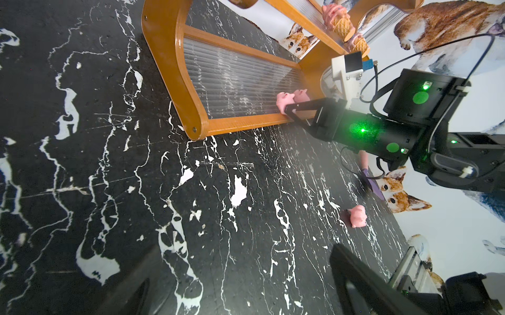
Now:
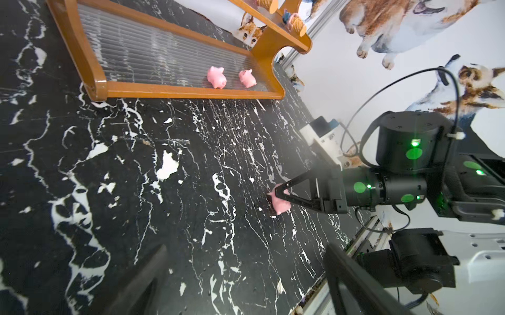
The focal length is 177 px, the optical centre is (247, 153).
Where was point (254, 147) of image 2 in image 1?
[305, 170]
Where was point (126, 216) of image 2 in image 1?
[211, 245]
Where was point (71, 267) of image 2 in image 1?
[176, 296]
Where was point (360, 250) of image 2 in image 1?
[403, 287]
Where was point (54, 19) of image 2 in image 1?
[146, 40]
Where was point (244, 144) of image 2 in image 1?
[297, 166]
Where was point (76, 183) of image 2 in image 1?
[173, 211]
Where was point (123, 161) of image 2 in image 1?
[205, 187]
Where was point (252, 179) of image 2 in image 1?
[305, 206]
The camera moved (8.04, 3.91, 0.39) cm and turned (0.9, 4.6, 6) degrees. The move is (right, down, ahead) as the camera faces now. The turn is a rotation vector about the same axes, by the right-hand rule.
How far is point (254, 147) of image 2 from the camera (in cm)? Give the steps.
Match in image 1: (305, 170)
Lens distortion: small
Corrected for the turn = (305, 170) rotated by (-0.9, -4.6, -6) degrees = (291, 167)
Disparity in x = 291 − 254 = 37 px
Pixels from centre = 291 − 247 = 44 px
Depth = (focal length × move right − pixels from centre × move ahead) / disparity = (177 × 8.04 − 44 × 0.39) / 37 = (1423.08 − 17.16) / 37 = 1405.92 / 37 = 38.0 cm
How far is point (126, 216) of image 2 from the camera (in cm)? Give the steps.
Match in image 1: (211, 245)
Lens distortion: small, but non-square pixels can throw off triangulation
Depth ≈ 18.0 cm
